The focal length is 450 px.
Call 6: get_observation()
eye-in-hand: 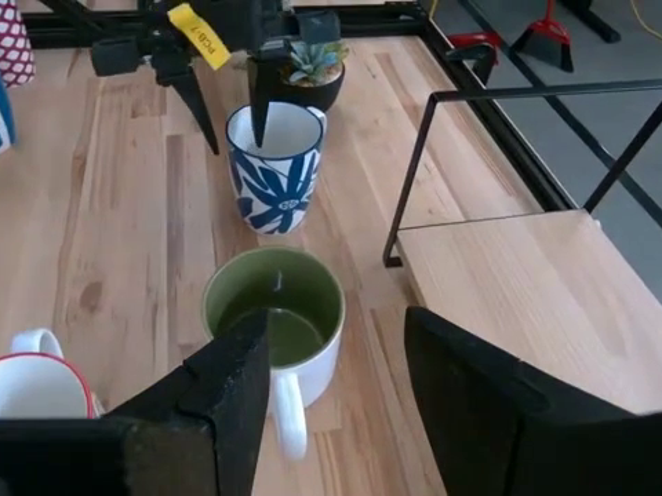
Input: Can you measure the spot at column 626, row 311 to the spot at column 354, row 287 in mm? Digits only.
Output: 223
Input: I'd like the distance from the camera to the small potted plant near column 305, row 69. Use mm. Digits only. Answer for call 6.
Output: 496
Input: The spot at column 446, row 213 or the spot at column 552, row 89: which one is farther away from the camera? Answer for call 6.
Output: spot at column 446, row 213
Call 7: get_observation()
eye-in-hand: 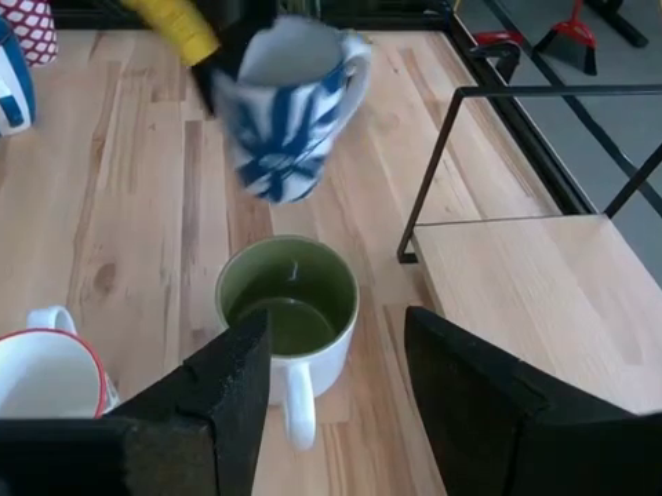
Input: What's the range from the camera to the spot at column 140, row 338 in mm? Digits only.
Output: 351
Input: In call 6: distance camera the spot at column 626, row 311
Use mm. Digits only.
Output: 380
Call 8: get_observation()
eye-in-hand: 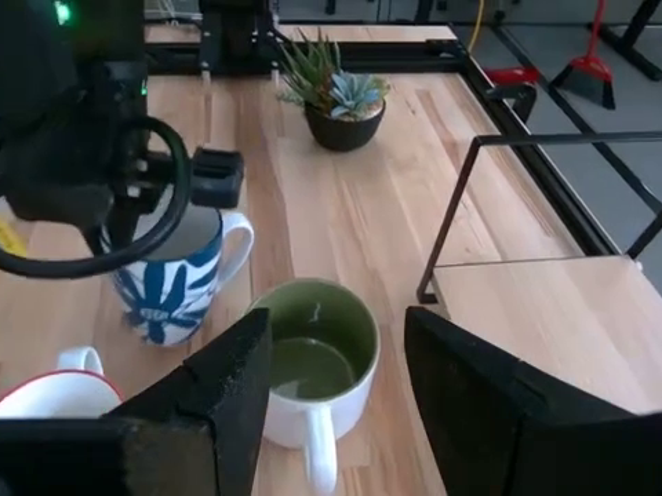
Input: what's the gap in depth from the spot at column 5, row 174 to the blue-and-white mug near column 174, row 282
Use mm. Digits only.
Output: 94
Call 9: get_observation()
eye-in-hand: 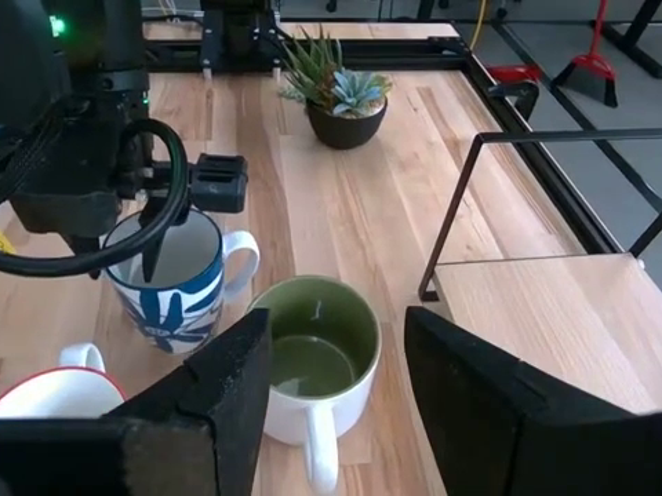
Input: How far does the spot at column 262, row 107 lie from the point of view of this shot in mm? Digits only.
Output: 637
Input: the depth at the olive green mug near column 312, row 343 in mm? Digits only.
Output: 382
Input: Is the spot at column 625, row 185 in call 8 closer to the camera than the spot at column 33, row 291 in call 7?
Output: no
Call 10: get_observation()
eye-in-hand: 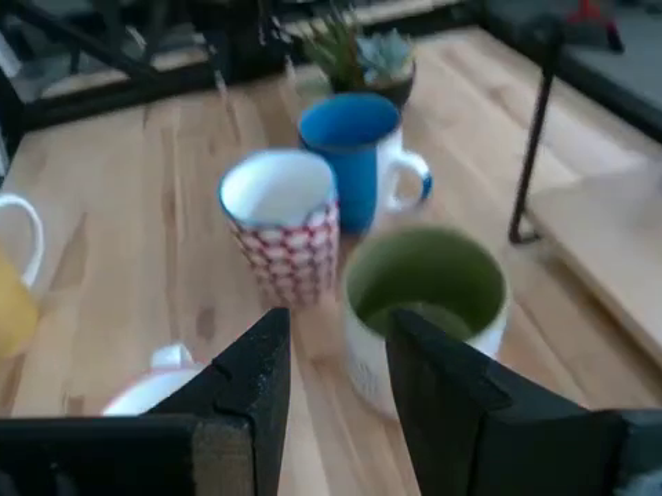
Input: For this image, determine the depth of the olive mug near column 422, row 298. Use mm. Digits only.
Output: 339
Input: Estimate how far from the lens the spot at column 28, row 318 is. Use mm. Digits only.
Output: 367
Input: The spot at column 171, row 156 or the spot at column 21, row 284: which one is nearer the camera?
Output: spot at column 21, row 284
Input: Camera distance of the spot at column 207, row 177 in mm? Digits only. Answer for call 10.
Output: 512
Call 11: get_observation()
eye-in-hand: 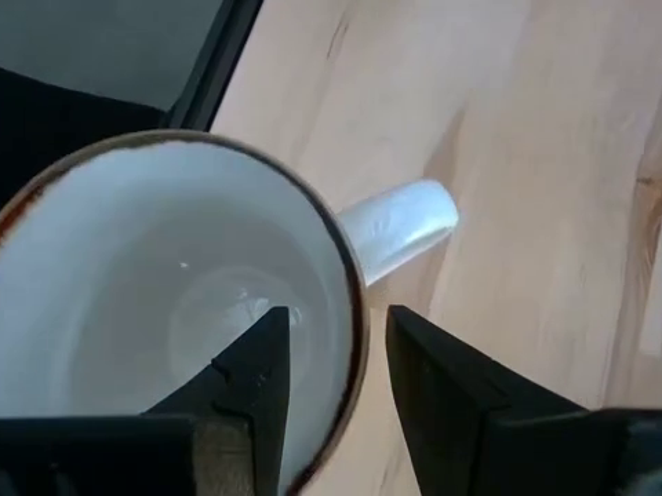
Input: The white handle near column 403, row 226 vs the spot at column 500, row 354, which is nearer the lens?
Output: white handle near column 403, row 226
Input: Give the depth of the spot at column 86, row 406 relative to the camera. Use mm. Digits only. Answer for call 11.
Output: 112
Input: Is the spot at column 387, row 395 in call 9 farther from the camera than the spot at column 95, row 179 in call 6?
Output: no
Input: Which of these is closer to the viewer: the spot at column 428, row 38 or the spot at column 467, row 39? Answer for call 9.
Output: spot at column 428, row 38
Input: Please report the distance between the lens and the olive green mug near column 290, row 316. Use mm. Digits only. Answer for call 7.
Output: 374
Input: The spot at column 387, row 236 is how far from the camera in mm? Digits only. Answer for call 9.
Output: 490
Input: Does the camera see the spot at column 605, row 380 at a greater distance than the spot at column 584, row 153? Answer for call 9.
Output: no
